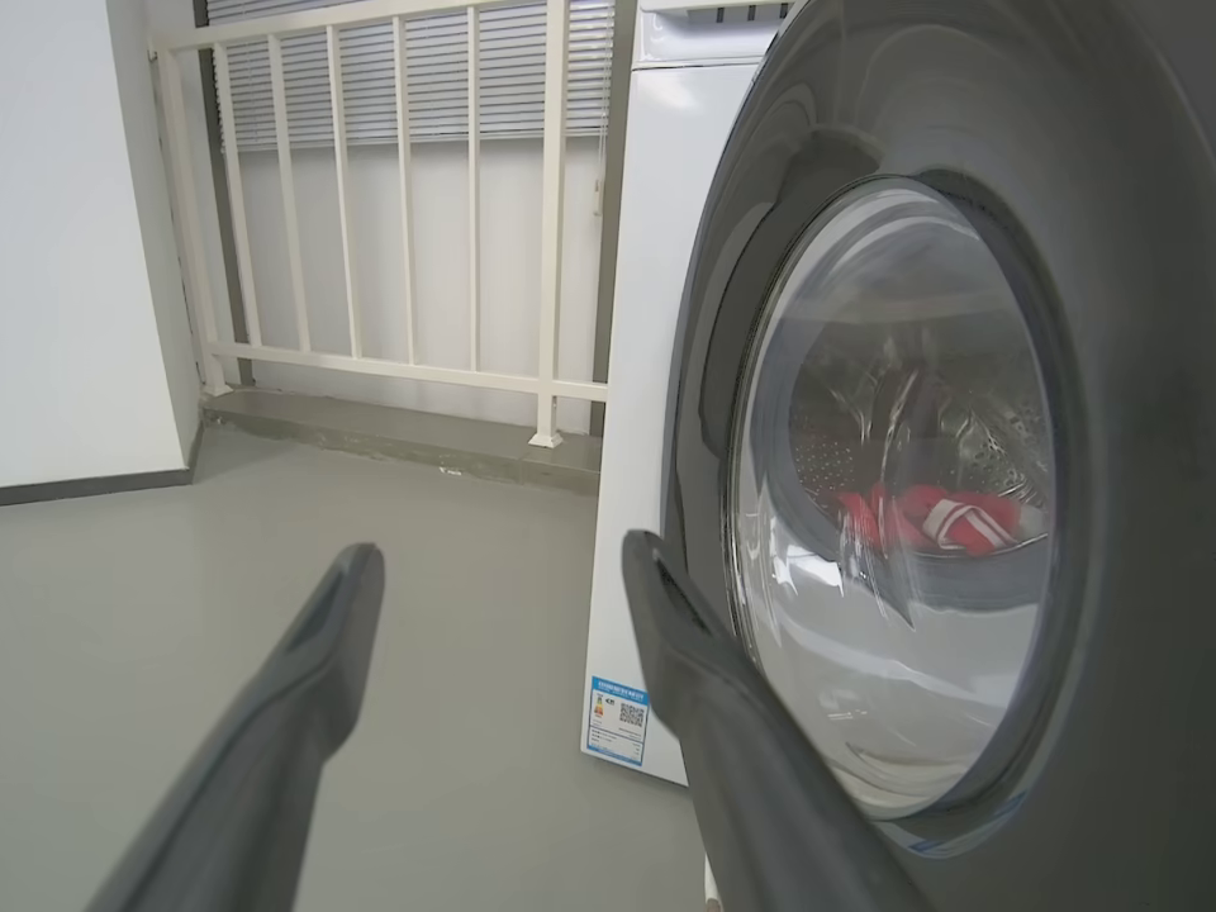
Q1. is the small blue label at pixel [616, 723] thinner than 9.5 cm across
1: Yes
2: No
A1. 1

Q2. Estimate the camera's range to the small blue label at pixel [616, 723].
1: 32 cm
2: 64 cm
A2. 2

